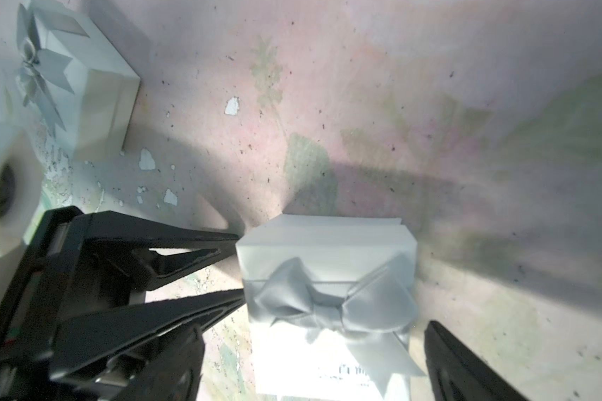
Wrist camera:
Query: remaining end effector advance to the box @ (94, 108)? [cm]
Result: That'd be 10.7 centimetres.
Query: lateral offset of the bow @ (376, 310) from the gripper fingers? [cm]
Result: 2.5 centimetres to the right, approximately.
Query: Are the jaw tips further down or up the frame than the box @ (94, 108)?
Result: The jaw tips are further down in the frame.
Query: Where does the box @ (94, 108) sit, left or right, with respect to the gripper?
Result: Left, no doubt.
